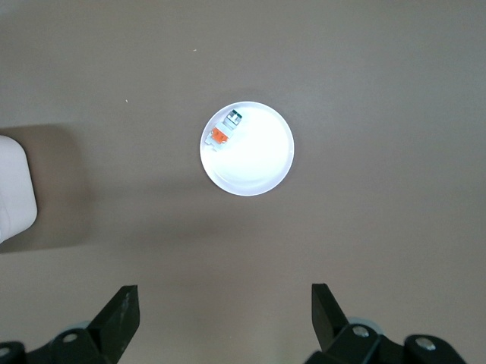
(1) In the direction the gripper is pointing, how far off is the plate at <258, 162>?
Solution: 439 mm.
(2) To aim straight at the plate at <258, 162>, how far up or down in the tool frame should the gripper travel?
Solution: 51 mm up.
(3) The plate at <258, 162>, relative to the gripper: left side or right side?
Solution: Right.
